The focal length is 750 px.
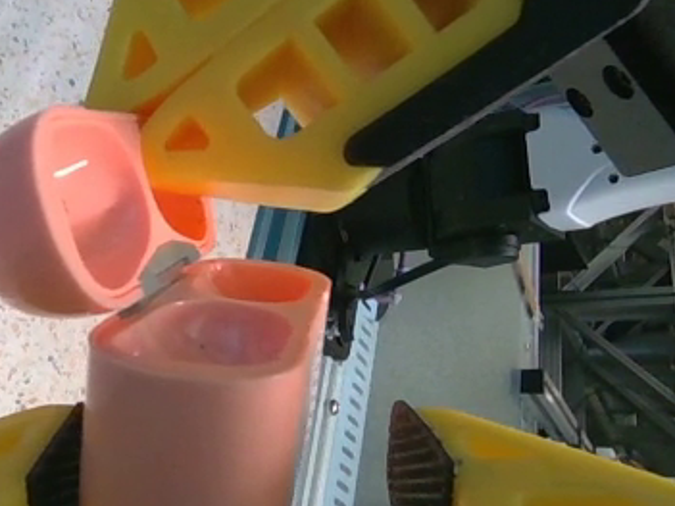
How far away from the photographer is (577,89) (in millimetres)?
141

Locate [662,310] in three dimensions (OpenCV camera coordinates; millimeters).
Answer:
(1499, 255, 3766)

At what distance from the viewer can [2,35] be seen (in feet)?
0.933

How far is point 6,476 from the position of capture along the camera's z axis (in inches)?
2.72

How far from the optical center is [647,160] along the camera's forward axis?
0.451 ft

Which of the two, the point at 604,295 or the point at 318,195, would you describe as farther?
the point at 604,295

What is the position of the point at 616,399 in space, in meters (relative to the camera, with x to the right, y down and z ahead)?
(1.297, 0.675, 3.826)

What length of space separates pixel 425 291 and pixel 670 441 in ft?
11.113

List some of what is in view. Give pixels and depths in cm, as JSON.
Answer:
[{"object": "salmon-pink plastic charging case", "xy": [193, 460], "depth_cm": 6.7}]

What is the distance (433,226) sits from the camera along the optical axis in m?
0.475

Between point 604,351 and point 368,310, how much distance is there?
11.551ft

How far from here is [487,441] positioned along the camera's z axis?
3.27 inches

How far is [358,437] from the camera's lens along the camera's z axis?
1.741 feet

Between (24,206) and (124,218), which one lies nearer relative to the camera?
(24,206)

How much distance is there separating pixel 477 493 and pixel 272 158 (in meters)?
0.044

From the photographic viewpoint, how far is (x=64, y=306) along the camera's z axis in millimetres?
74

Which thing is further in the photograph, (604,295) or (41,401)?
(604,295)
